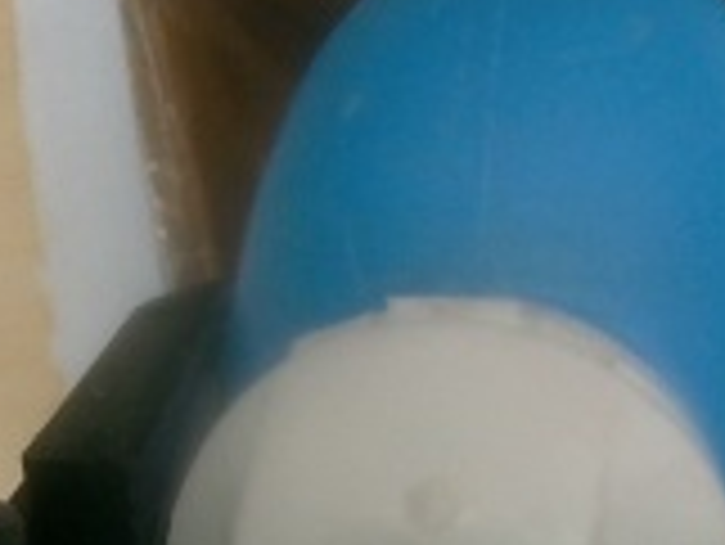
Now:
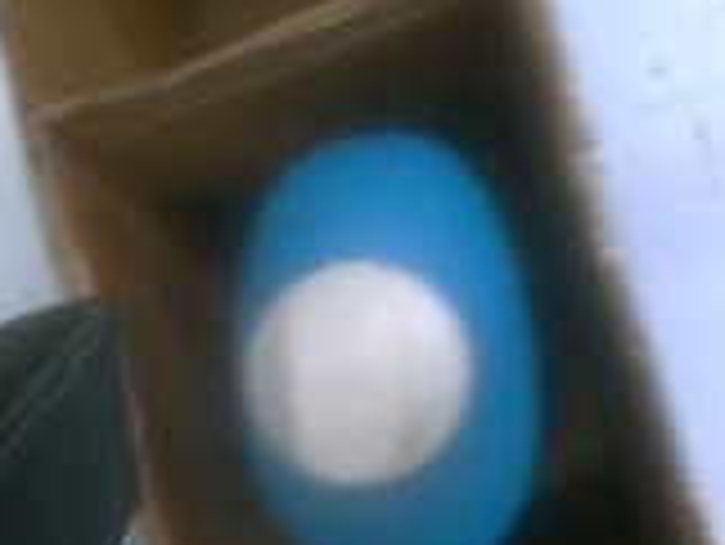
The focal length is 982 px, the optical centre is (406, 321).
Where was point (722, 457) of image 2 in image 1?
out of view
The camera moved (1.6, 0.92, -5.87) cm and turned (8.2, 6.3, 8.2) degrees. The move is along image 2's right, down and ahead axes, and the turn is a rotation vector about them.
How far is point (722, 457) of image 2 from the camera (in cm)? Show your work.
In image 1: out of view, so can't triangulate
Estimated depth ≈ 31.9 cm
